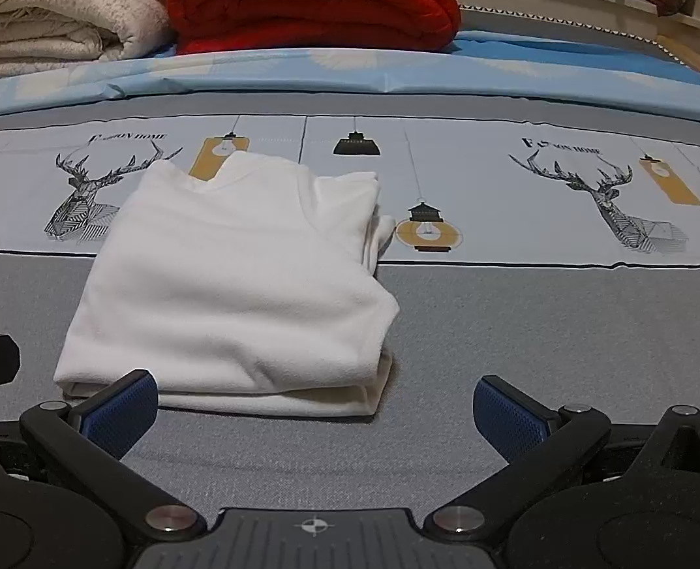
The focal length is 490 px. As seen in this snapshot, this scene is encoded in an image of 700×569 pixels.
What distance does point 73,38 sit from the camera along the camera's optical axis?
0.795 meters

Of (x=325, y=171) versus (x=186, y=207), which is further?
(x=325, y=171)

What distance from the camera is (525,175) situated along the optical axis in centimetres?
55.2

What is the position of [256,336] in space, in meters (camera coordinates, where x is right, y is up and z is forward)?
(-0.060, -0.034, 0.309)

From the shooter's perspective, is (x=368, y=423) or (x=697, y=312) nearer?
(x=368, y=423)

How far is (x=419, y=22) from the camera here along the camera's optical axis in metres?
0.825

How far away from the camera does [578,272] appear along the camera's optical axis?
0.424 meters

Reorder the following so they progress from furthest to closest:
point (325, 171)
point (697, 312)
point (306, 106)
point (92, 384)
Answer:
1. point (306, 106)
2. point (325, 171)
3. point (697, 312)
4. point (92, 384)

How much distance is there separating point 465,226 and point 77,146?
530 mm

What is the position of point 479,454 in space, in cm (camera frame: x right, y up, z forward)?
(8.3, -10.8, 29.1)

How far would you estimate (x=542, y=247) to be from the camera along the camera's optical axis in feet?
1.478

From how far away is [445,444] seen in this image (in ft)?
0.976

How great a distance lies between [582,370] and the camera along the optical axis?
0.340m

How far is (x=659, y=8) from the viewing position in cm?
114.4

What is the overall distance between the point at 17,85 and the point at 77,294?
701 millimetres

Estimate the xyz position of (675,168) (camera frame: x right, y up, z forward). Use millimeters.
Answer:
(494, 167, 601)

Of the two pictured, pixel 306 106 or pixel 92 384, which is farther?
pixel 306 106

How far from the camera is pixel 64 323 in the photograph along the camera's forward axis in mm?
355

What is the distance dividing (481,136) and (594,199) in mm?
186

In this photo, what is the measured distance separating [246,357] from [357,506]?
116 millimetres

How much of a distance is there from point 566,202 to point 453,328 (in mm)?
251

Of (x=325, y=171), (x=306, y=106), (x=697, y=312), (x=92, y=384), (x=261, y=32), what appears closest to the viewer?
(x=92, y=384)

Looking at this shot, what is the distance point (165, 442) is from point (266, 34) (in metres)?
0.802
